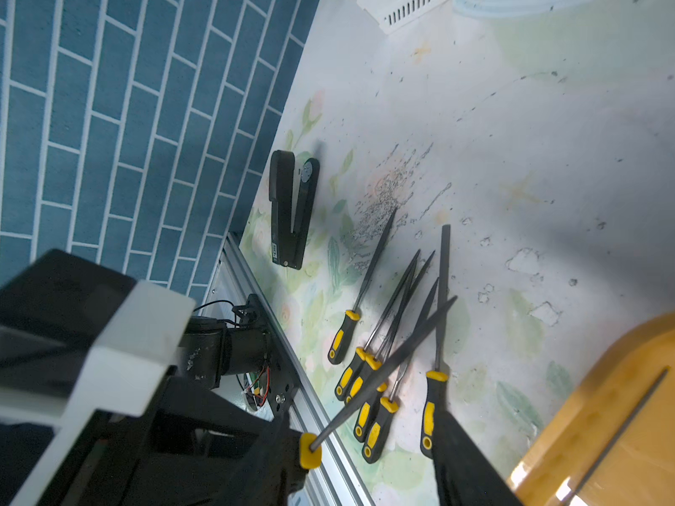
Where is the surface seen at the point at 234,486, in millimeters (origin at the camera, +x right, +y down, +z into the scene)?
(-23, 50, 65)

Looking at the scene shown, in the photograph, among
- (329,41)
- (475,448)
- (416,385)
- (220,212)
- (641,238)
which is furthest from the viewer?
(220,212)

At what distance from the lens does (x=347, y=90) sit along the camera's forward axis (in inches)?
15.35

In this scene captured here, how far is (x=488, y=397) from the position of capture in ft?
0.650

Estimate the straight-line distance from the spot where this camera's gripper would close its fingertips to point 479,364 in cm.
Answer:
15.4

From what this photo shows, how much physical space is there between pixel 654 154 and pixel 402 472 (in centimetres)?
27.8

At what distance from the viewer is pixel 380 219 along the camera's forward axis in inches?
12.13

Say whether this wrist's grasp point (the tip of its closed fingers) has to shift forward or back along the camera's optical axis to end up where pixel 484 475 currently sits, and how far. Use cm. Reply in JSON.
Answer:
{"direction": "back", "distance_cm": 3.0}

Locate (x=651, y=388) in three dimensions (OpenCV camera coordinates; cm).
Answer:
(16.4, 6.6, 13.6)

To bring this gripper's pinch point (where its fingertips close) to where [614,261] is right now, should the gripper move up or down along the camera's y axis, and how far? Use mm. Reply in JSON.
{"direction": "up", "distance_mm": 49}

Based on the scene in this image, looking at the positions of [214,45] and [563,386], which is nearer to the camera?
[563,386]

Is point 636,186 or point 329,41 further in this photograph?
point 329,41

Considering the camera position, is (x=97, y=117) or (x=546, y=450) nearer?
(x=546, y=450)

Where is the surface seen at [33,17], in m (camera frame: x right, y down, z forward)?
(-0.397, -0.287, 0.408)

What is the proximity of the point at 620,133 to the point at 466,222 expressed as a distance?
10.3 cm

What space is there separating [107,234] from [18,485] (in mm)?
576

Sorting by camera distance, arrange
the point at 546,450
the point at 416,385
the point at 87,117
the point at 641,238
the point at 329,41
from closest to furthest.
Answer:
the point at 546,450, the point at 641,238, the point at 416,385, the point at 329,41, the point at 87,117

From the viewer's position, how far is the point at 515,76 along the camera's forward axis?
0.220 metres

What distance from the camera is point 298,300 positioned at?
1.336ft

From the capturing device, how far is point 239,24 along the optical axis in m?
0.513

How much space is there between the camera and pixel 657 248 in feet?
0.480

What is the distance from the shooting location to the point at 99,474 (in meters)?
0.097

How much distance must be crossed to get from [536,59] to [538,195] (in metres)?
0.099

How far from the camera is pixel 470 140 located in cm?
24.1

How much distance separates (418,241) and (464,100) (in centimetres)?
12.3

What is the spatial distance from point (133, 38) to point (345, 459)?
0.619m

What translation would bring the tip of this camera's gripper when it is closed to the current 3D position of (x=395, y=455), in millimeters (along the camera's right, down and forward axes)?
(47, 118, 157)
